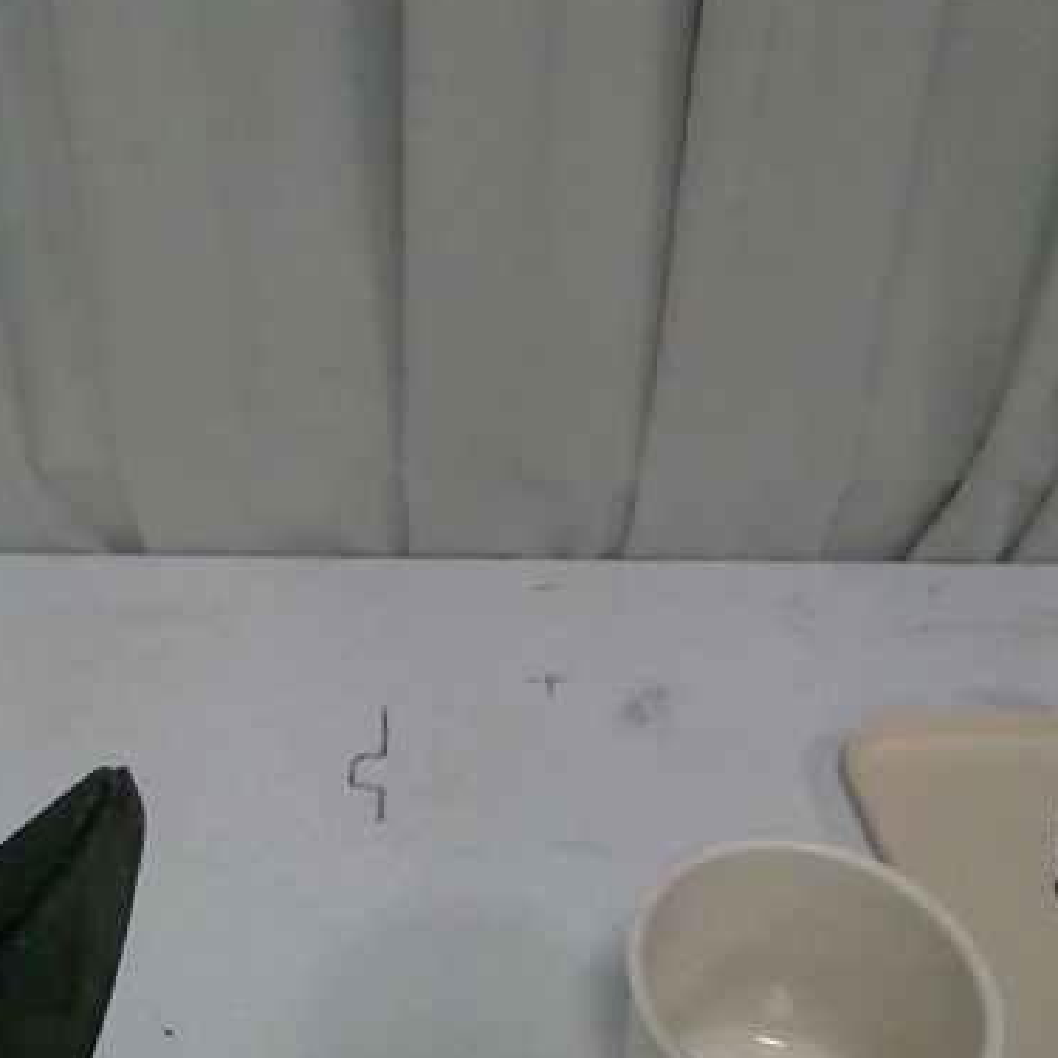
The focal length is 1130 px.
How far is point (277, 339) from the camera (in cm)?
53.5
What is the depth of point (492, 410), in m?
0.56
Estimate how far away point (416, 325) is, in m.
0.53
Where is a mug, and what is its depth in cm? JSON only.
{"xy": [811, 1048], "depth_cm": 36.6}
